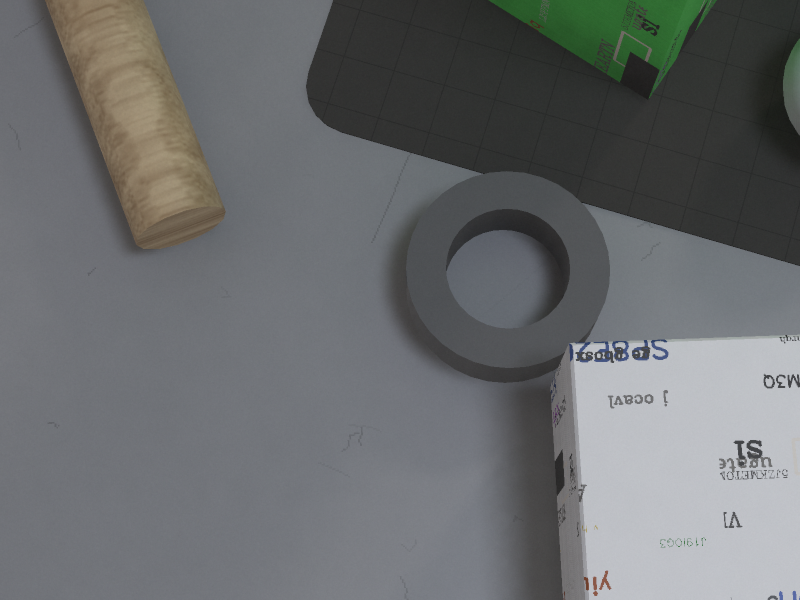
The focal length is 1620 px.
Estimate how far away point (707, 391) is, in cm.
37.3
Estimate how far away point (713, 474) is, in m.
0.368
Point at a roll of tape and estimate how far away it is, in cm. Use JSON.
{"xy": [530, 217], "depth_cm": 42.3}
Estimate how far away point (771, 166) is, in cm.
44.2
